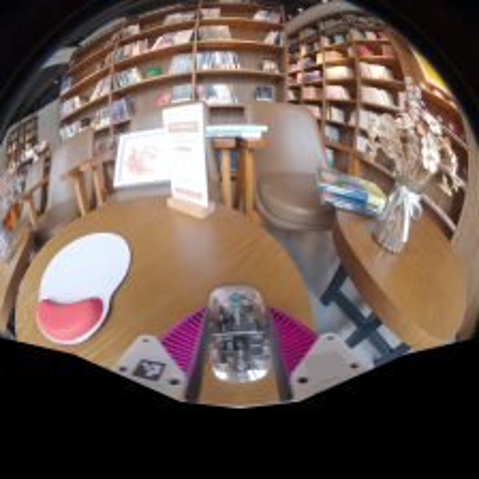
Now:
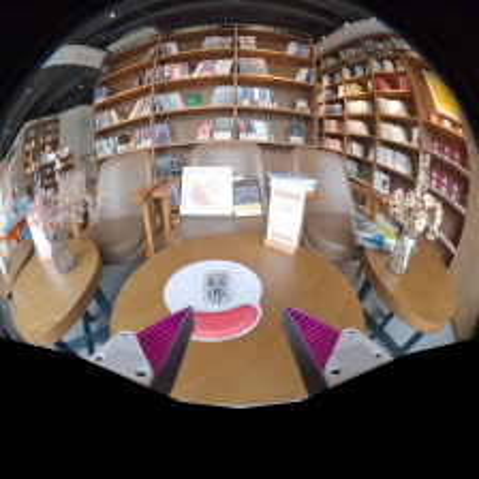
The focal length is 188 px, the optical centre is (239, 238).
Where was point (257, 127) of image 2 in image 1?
[218, 90]
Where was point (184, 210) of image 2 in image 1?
[119, 181]
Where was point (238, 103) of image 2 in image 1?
[197, 69]
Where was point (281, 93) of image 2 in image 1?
[247, 56]
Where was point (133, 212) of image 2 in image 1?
[78, 192]
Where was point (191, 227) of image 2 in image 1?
[120, 199]
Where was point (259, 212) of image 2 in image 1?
hidden
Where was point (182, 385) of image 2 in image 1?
out of view
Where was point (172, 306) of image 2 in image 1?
[43, 292]
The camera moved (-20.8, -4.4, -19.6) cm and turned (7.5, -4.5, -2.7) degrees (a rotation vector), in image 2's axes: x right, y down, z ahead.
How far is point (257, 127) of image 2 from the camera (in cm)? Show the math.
In image 1: (218, 90)
Lens distortion: too large to triangulate
Depth by eye ≈ 170.3 cm
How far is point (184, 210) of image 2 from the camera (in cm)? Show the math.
In image 1: (119, 181)
Lens distortion: too large to triangulate
Depth by eye ≈ 103.4 cm
